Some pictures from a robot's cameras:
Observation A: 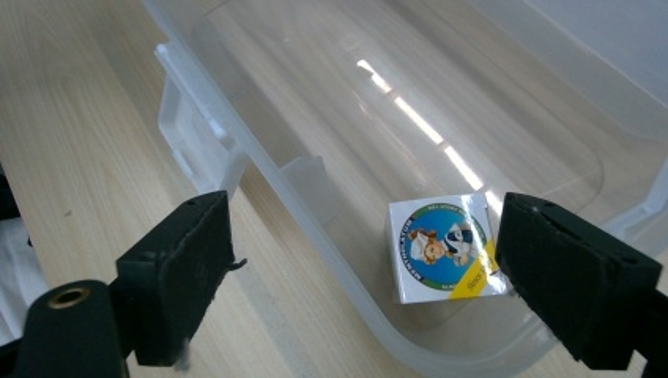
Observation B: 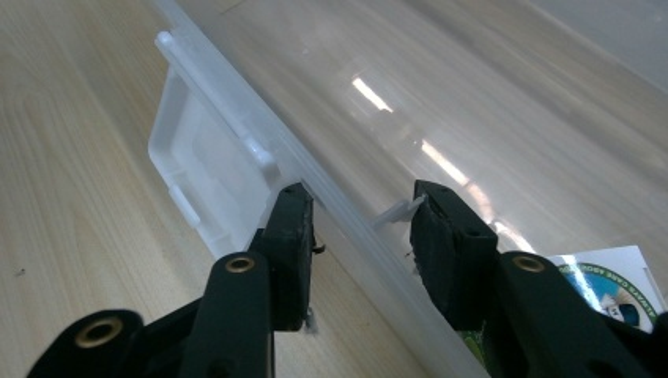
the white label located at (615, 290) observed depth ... 100 mm
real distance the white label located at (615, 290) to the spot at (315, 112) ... 165 mm
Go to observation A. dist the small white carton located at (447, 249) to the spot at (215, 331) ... 150 mm
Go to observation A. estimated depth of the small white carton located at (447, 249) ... 147 mm
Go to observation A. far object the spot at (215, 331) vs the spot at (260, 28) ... the spot at (260, 28)
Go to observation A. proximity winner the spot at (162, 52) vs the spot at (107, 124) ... the spot at (162, 52)
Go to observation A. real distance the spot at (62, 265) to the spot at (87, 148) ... 87 mm
